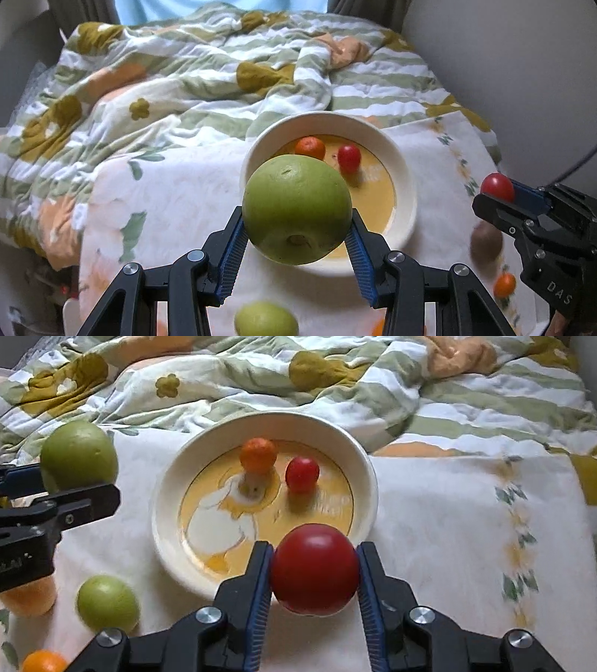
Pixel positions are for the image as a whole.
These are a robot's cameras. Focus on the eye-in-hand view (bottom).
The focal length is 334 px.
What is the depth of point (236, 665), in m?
0.06
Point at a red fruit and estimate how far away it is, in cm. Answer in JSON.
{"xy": [315, 568], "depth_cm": 9.9}
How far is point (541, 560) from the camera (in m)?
0.24
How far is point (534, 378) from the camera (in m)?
0.68
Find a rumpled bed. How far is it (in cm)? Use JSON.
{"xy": [311, 358], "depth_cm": 70.1}
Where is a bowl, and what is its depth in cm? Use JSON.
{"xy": [366, 472], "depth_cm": 28.2}
